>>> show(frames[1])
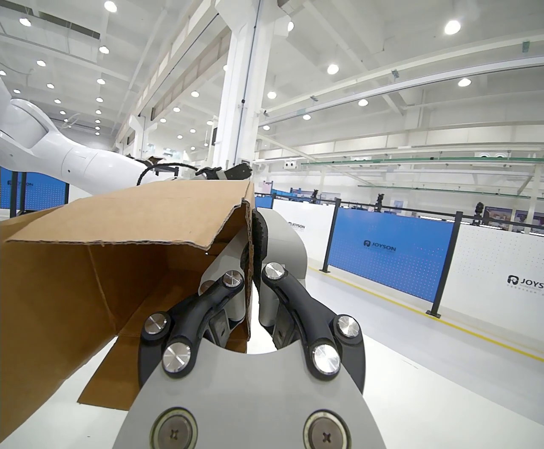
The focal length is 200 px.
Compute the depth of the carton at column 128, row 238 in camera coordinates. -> 7 cm.
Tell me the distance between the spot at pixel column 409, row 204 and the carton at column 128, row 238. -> 543 cm.
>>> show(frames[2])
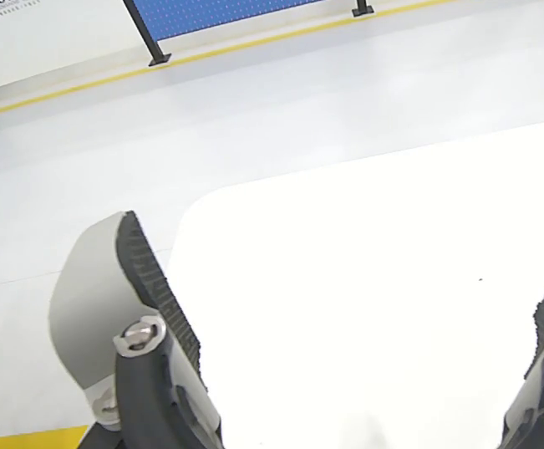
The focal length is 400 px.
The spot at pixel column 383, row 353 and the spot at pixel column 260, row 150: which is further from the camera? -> The spot at pixel column 260, row 150.
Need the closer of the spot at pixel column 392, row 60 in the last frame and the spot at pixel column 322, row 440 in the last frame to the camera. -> The spot at pixel column 322, row 440 in the last frame.
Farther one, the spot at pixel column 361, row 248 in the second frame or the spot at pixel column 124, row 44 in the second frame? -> The spot at pixel column 124, row 44 in the second frame.
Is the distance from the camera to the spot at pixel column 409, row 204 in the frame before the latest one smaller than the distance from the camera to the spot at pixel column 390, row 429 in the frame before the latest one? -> No.
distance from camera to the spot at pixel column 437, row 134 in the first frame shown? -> 386 cm.
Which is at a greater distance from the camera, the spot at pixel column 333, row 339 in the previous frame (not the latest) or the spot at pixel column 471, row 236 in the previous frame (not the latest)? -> The spot at pixel column 471, row 236 in the previous frame (not the latest).
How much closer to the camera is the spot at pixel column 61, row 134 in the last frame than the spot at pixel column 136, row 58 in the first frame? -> 144 cm.
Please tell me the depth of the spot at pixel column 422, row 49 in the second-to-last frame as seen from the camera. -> 280 cm.
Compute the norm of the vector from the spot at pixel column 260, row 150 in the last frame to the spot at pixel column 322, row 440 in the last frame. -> 164 cm.
